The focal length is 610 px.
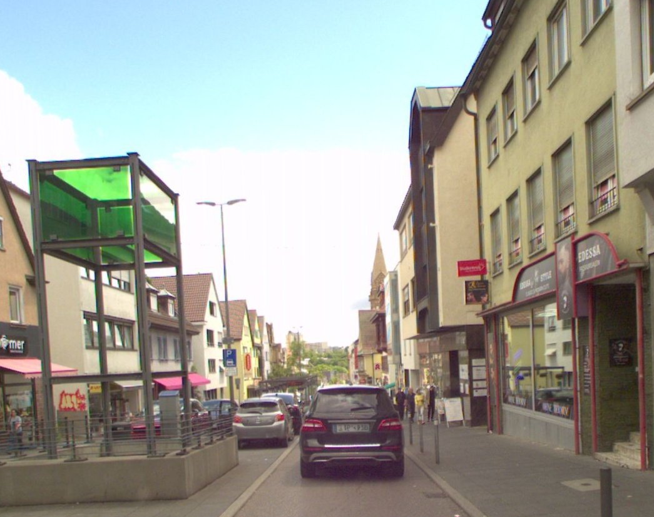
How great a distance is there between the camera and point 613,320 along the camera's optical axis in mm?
10812

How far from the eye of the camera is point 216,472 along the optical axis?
1061cm

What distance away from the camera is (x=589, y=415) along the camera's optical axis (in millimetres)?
10972

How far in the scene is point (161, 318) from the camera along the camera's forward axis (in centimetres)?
4180

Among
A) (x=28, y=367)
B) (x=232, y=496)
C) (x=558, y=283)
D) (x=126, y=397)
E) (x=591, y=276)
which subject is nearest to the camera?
(x=232, y=496)

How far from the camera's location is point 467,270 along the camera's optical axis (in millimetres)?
18322

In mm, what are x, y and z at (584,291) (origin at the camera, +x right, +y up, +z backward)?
(4637, -616, -10994)

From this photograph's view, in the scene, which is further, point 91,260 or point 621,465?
point 91,260

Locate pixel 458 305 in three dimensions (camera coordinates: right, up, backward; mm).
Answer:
(4752, -1707, -21957)

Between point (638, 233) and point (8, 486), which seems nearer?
point (8, 486)

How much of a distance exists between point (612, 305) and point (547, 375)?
65736mm

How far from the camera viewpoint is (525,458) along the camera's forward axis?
37.2 ft

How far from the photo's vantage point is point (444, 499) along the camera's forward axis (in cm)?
807

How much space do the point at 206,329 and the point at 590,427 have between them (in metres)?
46.1

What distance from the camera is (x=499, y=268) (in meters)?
17.8

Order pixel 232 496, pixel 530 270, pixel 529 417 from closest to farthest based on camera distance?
pixel 232 496
pixel 530 270
pixel 529 417

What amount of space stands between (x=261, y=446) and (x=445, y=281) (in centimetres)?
906

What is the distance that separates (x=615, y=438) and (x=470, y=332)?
1120 centimetres

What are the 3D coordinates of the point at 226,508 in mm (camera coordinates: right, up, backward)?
(-1342, -3252, -7604)

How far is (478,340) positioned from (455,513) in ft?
49.5

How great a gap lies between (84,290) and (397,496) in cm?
2555

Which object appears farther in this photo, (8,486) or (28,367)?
(28,367)

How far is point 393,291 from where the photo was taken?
5153 cm
